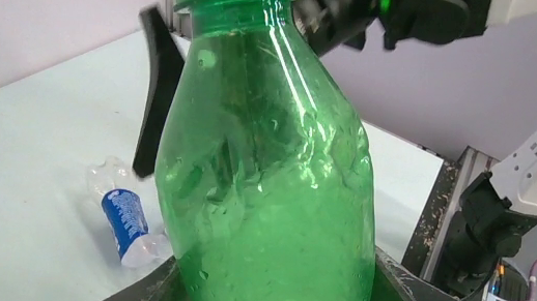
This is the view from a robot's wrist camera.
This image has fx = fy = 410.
- If the blue label located at <122, 207> were knocked straight sideways toward the farther of the photo's left and right edges, which edge would it head for, right or left?
- right
- If the blue label located at <122, 207> were moved halfway toward the green bottle located at <265, 169>, would it then be right of the green bottle located at <265, 169> in the camera's view?
- no
- Of the blue label located at <122, 207> and the green bottle located at <265, 169>, is the green bottle located at <265, 169> the one that isn't nearer the camera?
- no
